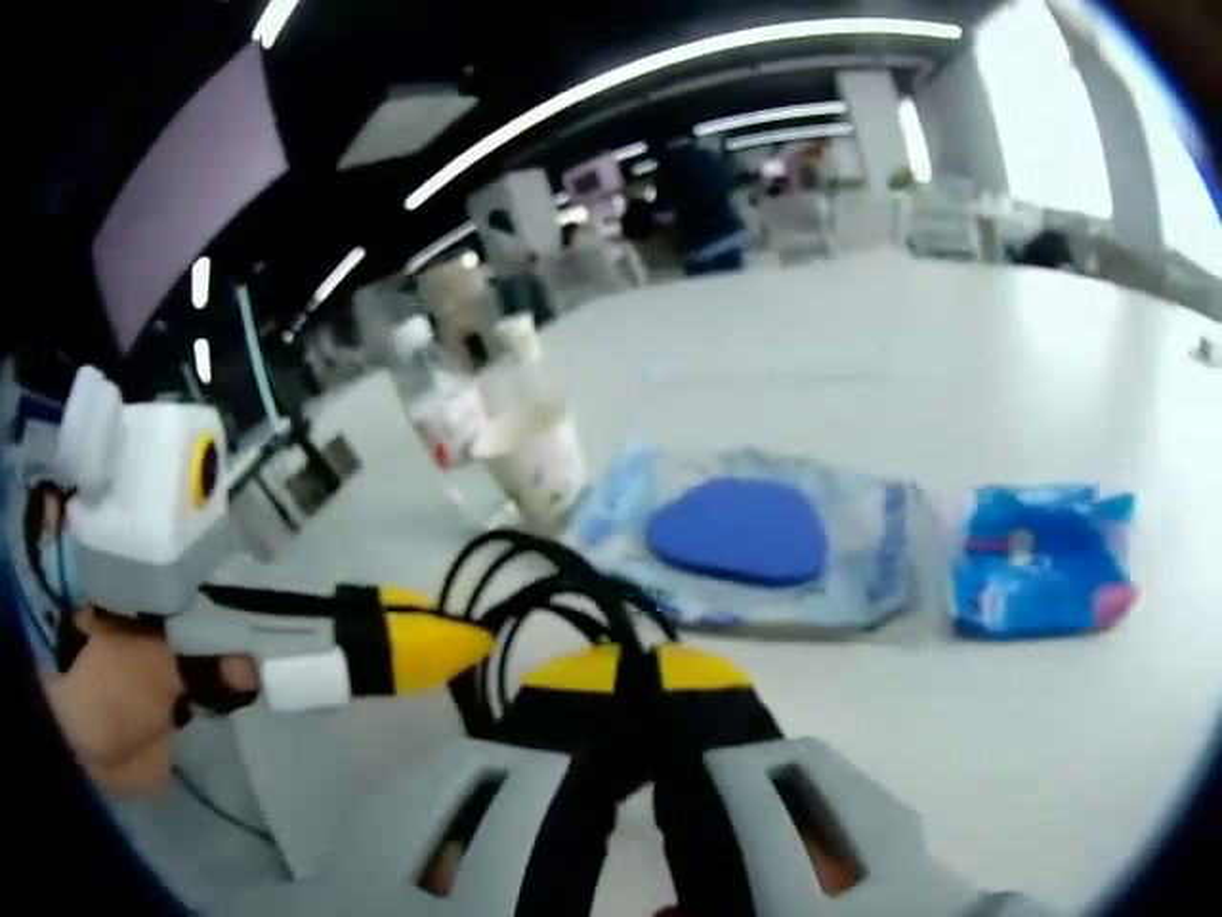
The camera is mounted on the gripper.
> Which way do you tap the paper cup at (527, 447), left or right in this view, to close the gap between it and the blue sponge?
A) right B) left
A) right
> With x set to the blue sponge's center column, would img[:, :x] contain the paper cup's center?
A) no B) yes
B) yes
